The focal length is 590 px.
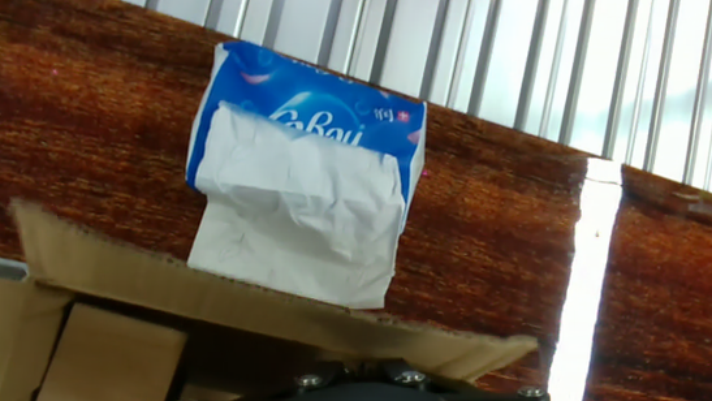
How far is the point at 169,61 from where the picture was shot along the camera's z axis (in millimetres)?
405

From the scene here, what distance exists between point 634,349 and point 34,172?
18.14 inches

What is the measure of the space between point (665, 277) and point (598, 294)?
66 mm

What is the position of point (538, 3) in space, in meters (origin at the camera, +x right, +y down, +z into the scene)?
(0.147, -0.159, 0.479)

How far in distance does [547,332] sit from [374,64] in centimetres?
24.5

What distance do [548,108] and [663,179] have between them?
0.390 feet

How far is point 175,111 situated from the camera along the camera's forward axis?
403 millimetres

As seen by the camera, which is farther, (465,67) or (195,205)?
(465,67)

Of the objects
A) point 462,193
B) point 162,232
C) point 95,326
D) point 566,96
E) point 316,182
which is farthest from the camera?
point 566,96

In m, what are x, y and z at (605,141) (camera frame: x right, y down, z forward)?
(0.205, -0.048, 0.483)

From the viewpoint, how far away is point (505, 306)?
1.472 feet

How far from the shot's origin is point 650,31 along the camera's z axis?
50.3 centimetres

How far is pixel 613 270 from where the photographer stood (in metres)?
0.474

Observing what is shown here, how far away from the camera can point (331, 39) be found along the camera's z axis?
434mm

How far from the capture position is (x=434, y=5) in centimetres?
45.7

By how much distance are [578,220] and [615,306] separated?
2.99 inches

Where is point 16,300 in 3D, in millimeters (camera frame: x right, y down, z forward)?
(-140, 41, 244)

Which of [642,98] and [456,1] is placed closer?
[456,1]

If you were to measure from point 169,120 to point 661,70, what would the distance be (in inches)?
15.83

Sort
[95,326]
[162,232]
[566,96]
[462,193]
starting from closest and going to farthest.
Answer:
[95,326] < [162,232] < [462,193] < [566,96]

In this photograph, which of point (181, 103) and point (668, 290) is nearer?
point (181, 103)

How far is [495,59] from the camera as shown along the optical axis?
1.527 feet

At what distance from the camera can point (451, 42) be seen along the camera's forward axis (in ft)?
1.502
